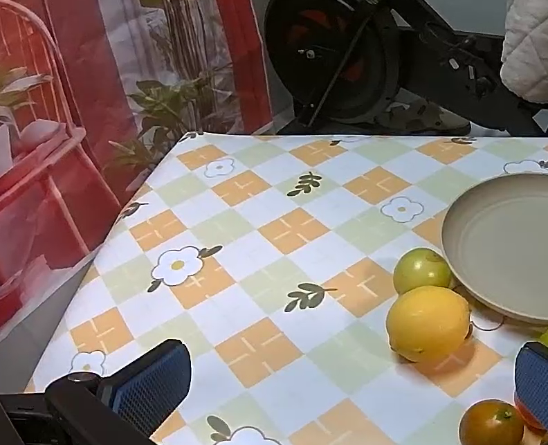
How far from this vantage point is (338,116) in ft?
5.136

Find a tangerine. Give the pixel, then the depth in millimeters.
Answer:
(492, 432), 284 millimeters

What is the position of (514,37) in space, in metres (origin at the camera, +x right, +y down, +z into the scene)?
(0.445, -0.354, 0.858)

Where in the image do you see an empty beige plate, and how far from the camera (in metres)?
(545, 241), 0.440 metres

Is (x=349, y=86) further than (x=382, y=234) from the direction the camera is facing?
Yes

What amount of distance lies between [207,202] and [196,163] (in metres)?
0.095

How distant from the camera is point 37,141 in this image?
911 mm

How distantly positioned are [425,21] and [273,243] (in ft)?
2.999

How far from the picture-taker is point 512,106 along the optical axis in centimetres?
116.4

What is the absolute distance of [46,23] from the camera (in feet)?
2.763

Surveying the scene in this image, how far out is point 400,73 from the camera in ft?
4.471

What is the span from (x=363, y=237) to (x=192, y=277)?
176mm

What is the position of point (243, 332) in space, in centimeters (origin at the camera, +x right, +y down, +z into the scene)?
(-2.8, 9.5, 44.5)

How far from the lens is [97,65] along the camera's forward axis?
3.152 ft

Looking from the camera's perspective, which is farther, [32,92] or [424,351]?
[32,92]

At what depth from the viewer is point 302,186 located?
1.960 feet

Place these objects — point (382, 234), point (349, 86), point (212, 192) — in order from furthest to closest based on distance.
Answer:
point (349, 86) > point (212, 192) > point (382, 234)

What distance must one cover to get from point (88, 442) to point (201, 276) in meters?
0.437

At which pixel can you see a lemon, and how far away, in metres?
(427, 322), 0.356 metres

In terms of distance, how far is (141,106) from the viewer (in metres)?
1.072
